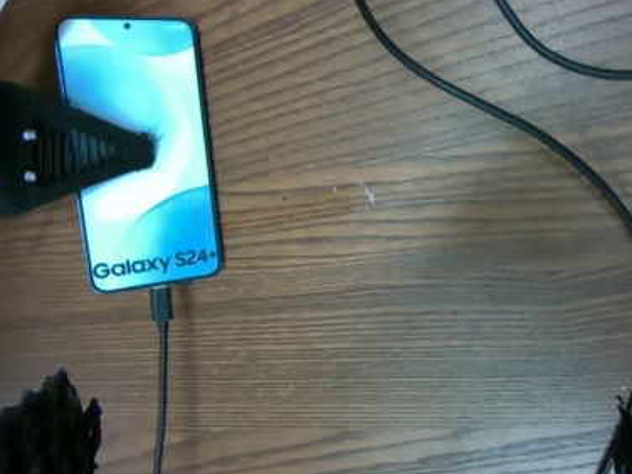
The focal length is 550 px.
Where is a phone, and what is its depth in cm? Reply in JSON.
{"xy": [128, 57], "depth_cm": 32.3}
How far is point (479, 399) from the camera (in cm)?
31.8
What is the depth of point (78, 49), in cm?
31.7
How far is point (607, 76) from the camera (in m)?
0.27
